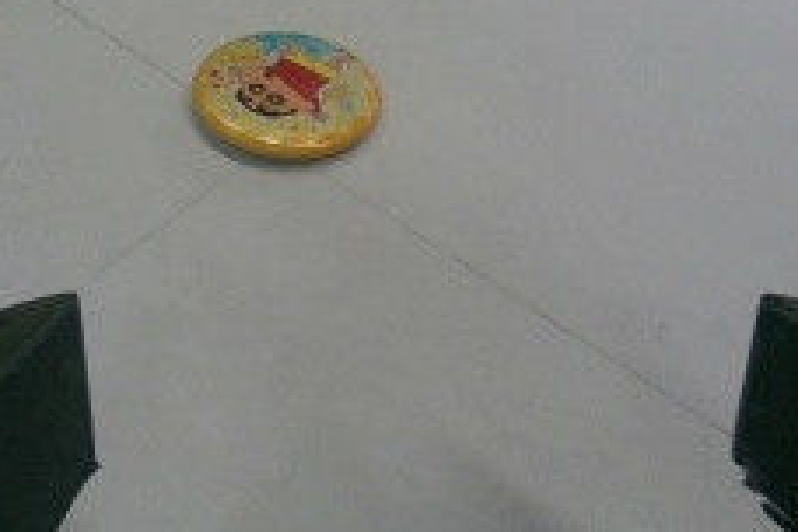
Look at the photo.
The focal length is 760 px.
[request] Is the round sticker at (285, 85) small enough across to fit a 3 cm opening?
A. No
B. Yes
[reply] A
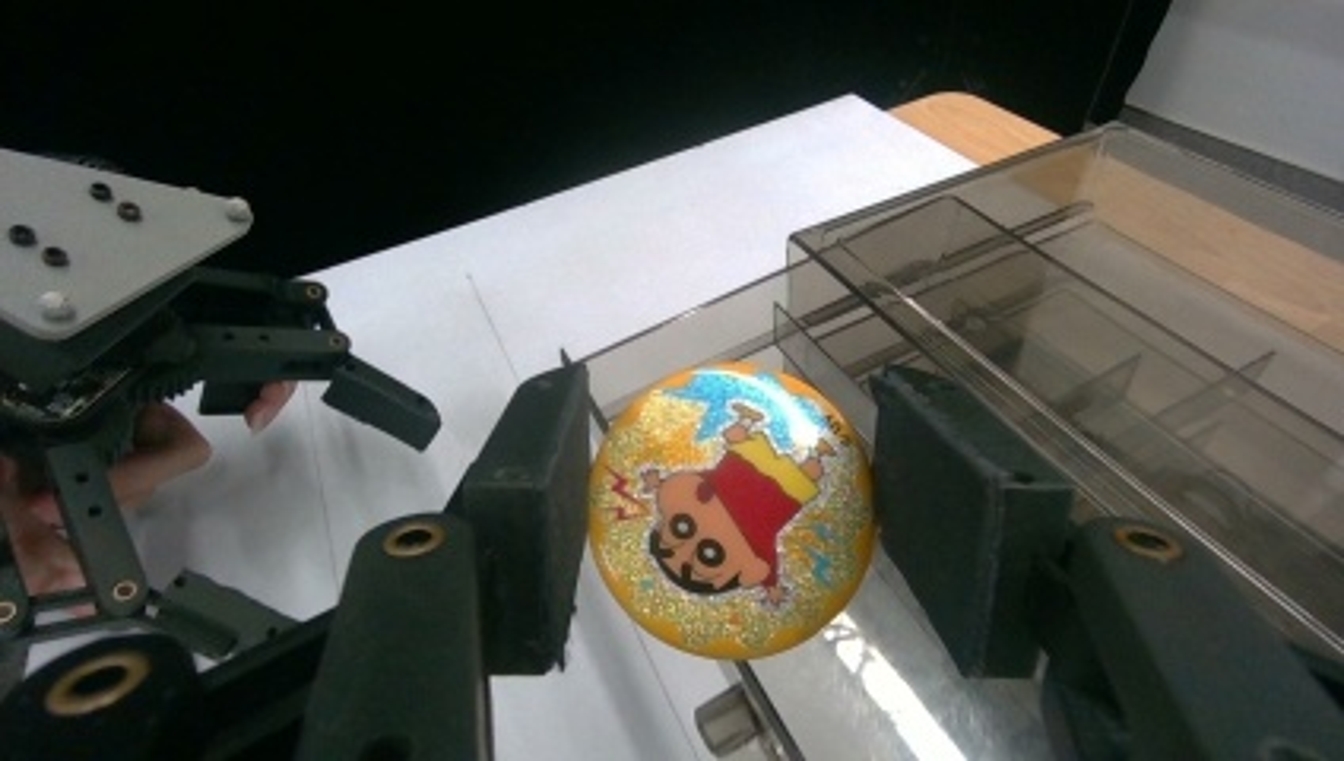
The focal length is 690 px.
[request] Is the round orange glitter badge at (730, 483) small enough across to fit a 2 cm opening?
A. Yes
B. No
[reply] B
